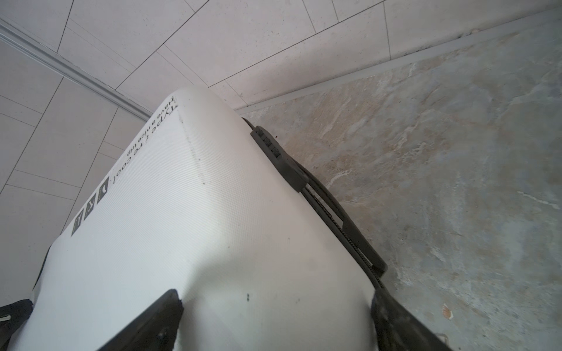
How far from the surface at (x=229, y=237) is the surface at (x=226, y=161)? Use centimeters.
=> about 4.5 centimeters
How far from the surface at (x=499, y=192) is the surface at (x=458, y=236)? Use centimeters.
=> about 5.6 centimeters
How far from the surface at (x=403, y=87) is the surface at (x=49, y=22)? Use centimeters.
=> about 71.1 centimeters
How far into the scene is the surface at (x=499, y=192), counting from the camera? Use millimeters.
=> about 198 millimeters
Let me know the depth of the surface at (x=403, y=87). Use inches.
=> about 11.3 inches
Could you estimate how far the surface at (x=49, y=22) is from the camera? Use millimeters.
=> about 425 millimeters
